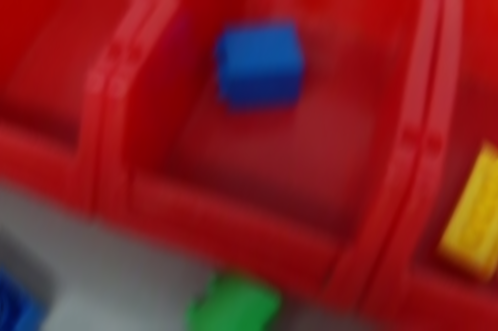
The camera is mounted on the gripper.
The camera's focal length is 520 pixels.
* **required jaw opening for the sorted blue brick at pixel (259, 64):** 1.8 in.
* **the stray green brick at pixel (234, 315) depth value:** 8.2 in.
